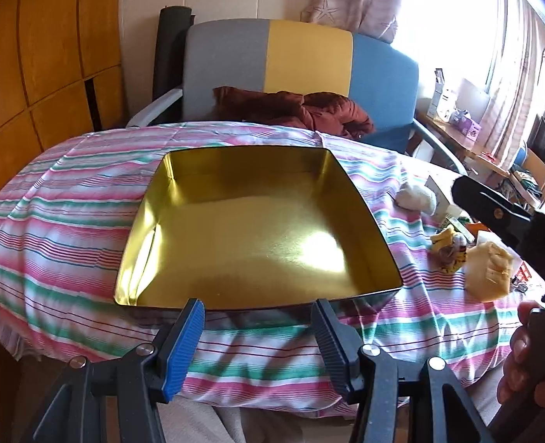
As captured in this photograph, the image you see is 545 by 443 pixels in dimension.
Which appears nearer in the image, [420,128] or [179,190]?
[179,190]

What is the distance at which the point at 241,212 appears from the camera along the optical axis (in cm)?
32.5

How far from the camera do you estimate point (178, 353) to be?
0.074m

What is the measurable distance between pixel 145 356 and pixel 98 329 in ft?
0.640

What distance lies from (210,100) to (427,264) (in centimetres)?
103.1

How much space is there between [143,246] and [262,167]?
224mm

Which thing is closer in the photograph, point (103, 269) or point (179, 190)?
point (103, 269)

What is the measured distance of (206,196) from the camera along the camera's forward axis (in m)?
0.346

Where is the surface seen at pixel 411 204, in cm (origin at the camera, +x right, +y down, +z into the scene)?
(24.4, -3.3, 36.7)

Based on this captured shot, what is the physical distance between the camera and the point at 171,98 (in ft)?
2.734

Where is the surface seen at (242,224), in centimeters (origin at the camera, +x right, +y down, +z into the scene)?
(-4.0, 0.4, 31.0)

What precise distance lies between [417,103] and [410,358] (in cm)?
149.8

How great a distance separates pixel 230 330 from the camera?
20.6cm

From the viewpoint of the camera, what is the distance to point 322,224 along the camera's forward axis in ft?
1.064

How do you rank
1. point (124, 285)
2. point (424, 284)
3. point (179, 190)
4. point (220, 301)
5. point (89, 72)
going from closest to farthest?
point (124, 285) → point (220, 301) → point (424, 284) → point (179, 190) → point (89, 72)

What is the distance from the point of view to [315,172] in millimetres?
397

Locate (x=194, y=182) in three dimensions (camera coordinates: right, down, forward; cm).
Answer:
(-12.5, -6.4, 36.6)

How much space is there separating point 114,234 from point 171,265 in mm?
112

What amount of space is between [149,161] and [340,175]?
0.353 m

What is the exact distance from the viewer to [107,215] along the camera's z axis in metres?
0.305

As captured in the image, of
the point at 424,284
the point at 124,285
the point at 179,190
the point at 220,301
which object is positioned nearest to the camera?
the point at 124,285

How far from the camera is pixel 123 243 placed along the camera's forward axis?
0.888 ft

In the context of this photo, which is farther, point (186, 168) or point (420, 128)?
point (420, 128)
